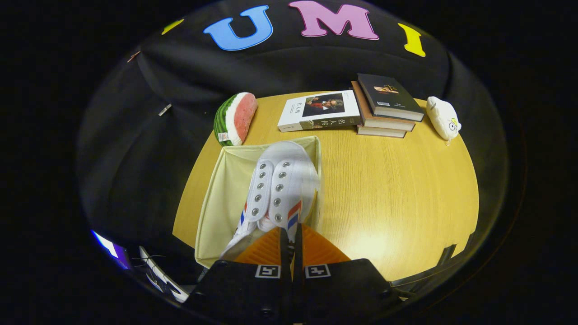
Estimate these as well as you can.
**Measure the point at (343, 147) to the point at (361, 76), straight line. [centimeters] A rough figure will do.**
Somewhere around 34 cm.

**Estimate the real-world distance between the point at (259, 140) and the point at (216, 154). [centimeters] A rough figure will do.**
My estimate is 19 cm.

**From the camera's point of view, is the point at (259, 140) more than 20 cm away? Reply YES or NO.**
YES

